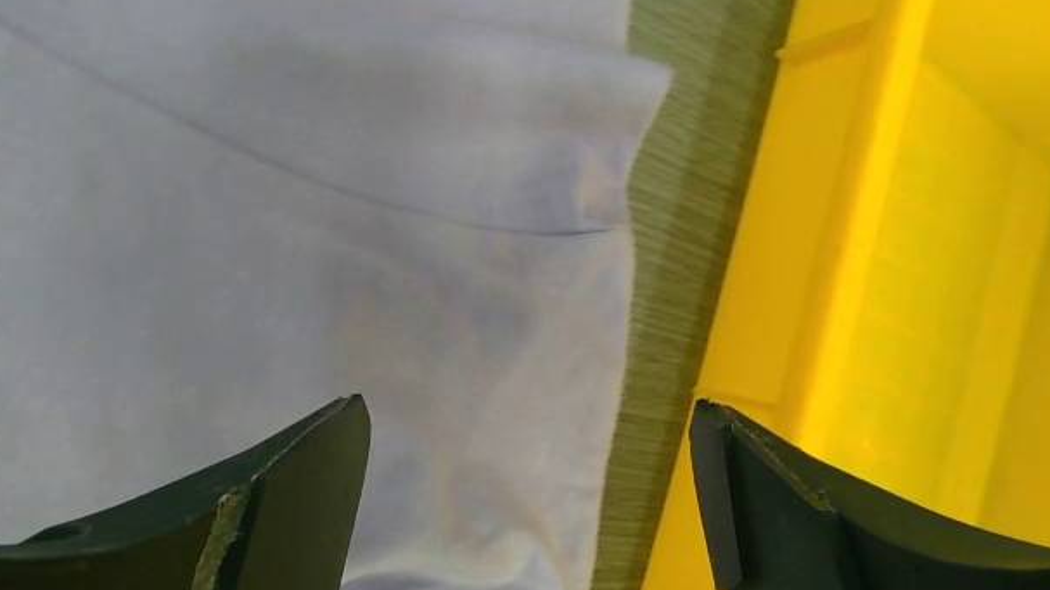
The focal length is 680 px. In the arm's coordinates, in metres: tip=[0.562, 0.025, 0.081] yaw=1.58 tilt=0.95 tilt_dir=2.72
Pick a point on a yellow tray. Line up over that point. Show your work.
Yellow tray: at (905, 322)
Where the gripper would land: (434, 392)
Offset right in the image ≈ 0.227 m
Offset up in the image ≈ 0.020 m
Image right, in the arm's axes = (cos(yaw), sin(yaw)) = (cos(1.58), sin(1.58)) = (-0.009, 1.000)
Image up, in the arm's axes = (-sin(yaw), cos(yaw)) = (-1.000, -0.009)
Move = offset right * image right + offset up * image up = 0.227 * (-0.009, 1.000) + 0.020 * (-1.000, -0.009) = (-0.022, 0.227) m
New position = tip + move = (0.562, 0.025) + (-0.022, 0.227) = (0.540, 0.252) m
Length of the move = sqrt((-0.022)^2 + 0.227^2) = 0.228 m
Lined up before the move (within 0.02 m)? 0.228 >= 0.02, so no
